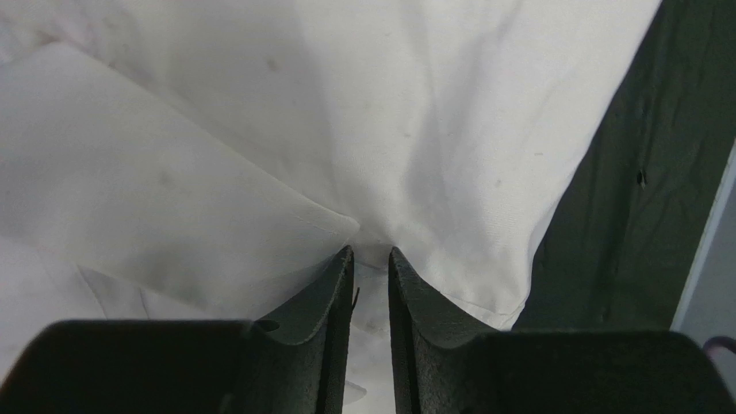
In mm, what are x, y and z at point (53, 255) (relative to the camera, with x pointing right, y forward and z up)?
(-106, 122, -15)

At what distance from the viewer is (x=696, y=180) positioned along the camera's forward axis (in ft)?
0.616

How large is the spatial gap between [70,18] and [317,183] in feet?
0.273

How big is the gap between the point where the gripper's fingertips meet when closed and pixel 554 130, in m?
0.091

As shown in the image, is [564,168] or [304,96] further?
[564,168]

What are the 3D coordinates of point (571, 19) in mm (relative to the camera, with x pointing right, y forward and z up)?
(70, 131, 68)

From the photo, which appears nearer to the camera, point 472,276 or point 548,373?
point 548,373

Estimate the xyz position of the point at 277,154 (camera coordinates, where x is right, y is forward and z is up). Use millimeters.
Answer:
(-33, 129, 19)

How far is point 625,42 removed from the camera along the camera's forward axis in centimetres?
14.1

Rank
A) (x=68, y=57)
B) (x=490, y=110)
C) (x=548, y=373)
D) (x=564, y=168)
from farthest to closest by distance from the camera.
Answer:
(x=564, y=168) → (x=490, y=110) → (x=68, y=57) → (x=548, y=373)

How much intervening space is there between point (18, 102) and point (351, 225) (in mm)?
106

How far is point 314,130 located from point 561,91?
96 mm

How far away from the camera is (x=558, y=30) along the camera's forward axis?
132 mm

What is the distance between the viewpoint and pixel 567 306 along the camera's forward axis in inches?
8.53

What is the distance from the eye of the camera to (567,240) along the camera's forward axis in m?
0.189

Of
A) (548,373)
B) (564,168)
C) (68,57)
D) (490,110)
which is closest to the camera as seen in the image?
(548,373)

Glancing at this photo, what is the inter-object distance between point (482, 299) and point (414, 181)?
0.238ft

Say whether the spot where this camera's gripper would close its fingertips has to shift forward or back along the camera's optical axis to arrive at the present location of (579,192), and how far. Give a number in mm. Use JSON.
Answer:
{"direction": "forward", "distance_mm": 26}

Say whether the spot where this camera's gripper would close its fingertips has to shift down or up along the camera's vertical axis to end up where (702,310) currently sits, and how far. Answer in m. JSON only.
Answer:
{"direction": "down", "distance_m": 0.050}

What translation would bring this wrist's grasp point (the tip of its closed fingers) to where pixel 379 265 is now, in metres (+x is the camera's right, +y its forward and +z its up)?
(0.003, 0.007, -0.004)

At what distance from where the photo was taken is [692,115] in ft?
0.546

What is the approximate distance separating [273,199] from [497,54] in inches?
3.73

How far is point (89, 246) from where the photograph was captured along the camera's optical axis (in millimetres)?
123

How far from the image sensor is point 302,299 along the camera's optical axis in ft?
0.303

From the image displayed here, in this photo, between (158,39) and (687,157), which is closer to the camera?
(158,39)

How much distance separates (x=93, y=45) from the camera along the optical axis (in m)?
0.104

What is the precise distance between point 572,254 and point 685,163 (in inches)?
2.68
